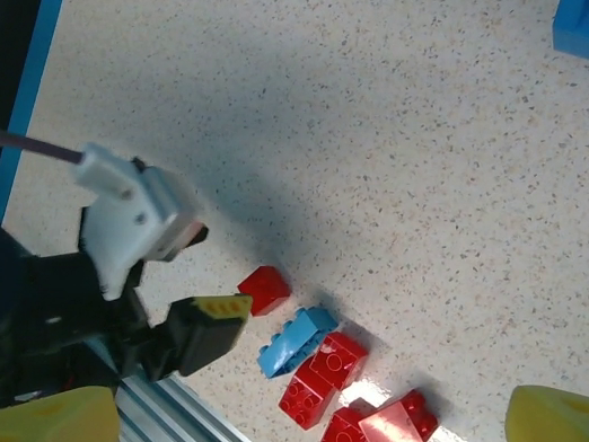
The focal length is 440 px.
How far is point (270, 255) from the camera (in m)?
0.397
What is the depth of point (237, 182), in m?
0.420
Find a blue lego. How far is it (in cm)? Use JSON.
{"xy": [304, 334], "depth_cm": 33.7}
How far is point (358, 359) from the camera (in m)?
0.328
